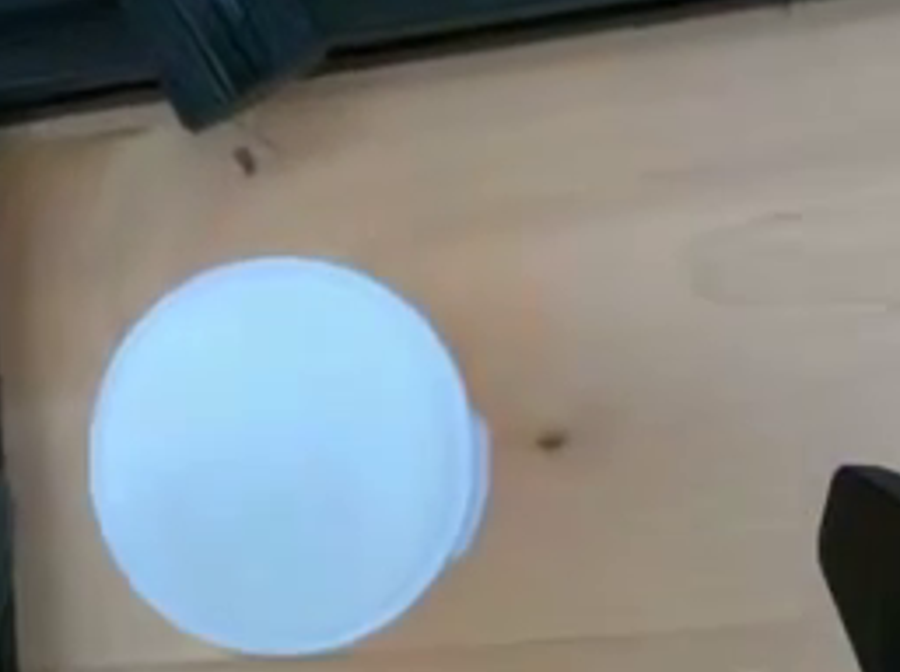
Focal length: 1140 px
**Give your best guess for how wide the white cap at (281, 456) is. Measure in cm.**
4

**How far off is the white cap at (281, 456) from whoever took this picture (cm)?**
13

